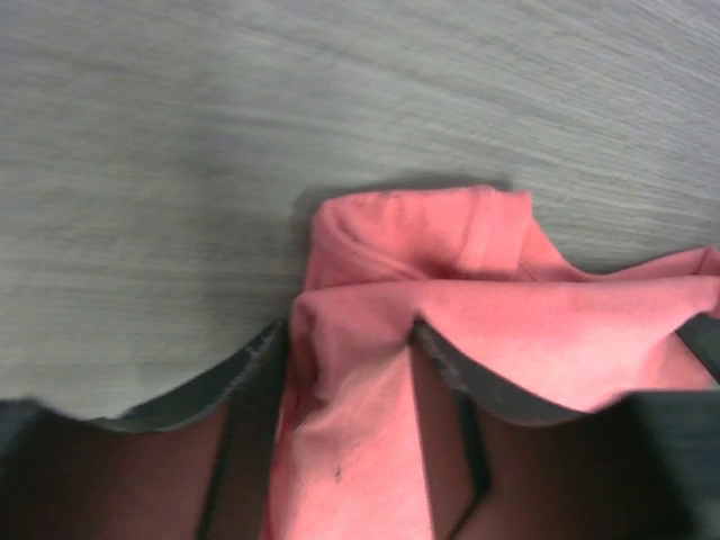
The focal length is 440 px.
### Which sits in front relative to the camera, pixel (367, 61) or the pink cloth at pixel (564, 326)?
pixel (367, 61)

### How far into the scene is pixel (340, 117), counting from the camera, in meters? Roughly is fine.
0.14 m

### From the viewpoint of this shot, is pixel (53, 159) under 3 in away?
nope

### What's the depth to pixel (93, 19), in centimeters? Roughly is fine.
10 cm

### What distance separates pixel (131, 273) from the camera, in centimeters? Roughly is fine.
12 cm

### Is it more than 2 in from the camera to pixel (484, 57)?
yep

